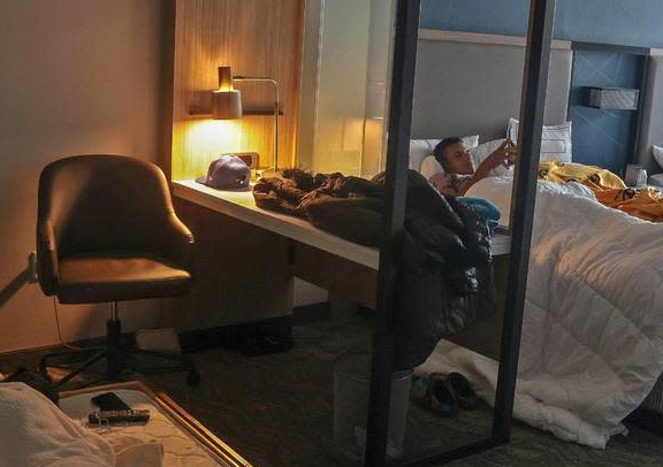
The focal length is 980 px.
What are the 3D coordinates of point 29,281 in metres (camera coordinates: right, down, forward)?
(-1.22, 0.20, 4.16)

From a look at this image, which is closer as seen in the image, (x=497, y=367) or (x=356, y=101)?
(x=497, y=367)

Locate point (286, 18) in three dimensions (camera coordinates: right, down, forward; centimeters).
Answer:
(-19, -95, 443)

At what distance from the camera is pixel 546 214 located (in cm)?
399

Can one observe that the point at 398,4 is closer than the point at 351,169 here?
Yes

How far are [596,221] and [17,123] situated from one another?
2311 mm

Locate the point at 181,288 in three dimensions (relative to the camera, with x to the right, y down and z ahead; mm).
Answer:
(-557, 207, 3773)

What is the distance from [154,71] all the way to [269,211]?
928mm

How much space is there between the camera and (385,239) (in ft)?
9.87

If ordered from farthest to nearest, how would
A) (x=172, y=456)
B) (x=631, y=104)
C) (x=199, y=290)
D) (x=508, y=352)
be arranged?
1. (x=631, y=104)
2. (x=199, y=290)
3. (x=508, y=352)
4. (x=172, y=456)

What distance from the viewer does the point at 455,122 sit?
4.99 meters

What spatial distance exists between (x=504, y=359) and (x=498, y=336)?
91mm

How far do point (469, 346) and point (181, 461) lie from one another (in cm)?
148

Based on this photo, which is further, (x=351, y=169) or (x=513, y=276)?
(x=351, y=169)

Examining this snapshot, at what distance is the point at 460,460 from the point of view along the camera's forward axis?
3.31m

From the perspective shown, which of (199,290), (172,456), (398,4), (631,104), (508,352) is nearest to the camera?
(172,456)

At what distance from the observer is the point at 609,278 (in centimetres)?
357

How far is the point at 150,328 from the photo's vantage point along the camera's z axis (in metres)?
4.45

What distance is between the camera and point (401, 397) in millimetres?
3219

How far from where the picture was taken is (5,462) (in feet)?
6.39

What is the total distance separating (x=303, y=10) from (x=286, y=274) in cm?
119

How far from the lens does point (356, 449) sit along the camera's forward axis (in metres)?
3.31

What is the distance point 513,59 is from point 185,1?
6.28 ft
